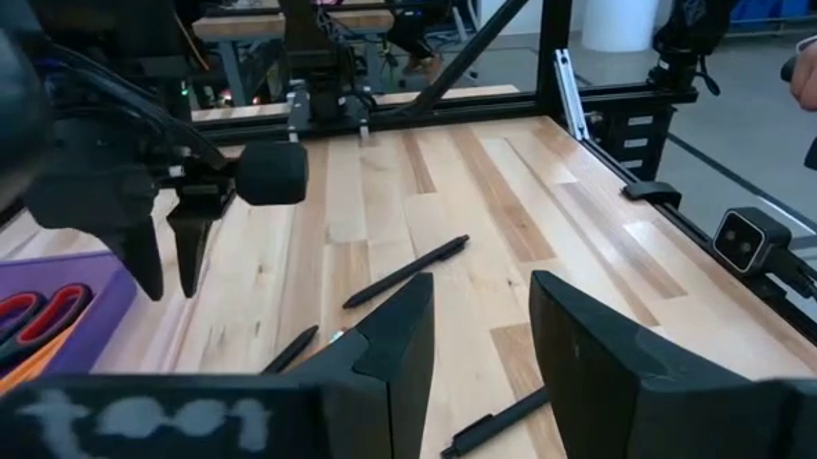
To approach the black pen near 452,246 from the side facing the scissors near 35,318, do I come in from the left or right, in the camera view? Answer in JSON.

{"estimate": "left"}

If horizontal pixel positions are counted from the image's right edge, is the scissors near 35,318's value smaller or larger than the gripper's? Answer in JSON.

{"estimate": "larger"}

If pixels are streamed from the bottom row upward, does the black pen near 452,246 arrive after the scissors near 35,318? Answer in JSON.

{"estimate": "yes"}

